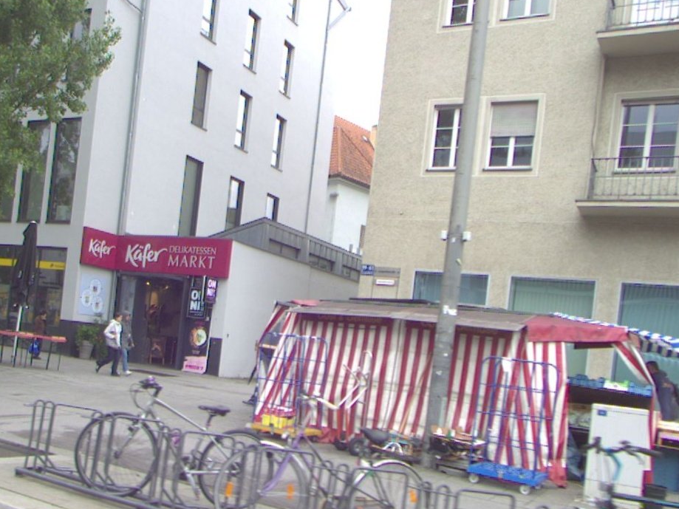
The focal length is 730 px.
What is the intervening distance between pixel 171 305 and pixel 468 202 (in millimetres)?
19768

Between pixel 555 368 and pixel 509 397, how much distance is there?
74 cm

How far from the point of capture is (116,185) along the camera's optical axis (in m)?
25.2

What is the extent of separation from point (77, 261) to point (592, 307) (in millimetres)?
15762

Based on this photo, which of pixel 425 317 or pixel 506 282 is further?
pixel 506 282

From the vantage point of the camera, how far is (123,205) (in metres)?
25.4

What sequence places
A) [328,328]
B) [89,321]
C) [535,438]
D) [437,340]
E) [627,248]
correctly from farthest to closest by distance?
[89,321] → [627,248] → [328,328] → [437,340] → [535,438]

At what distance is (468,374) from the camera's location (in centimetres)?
1036

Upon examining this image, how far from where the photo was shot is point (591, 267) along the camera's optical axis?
19072 millimetres

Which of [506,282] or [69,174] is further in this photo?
[69,174]

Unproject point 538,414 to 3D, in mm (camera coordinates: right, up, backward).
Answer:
(2614, -2042, -9855)

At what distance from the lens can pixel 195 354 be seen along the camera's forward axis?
76.2 feet

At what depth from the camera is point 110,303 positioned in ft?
82.2

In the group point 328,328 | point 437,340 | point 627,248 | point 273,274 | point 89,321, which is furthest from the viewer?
point 273,274

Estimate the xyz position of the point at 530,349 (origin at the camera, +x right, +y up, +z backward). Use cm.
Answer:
(253, -125, -1006)

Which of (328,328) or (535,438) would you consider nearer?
(535,438)

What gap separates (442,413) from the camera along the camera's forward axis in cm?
980

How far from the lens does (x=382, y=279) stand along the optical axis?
21.2 m

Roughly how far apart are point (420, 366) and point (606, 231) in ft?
33.3

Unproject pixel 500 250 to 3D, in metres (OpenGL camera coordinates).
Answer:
(4.18, 0.07, -20.03)

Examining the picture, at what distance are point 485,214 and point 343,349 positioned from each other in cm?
1019

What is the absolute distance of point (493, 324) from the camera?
33.0 feet

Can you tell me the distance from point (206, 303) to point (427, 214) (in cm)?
746
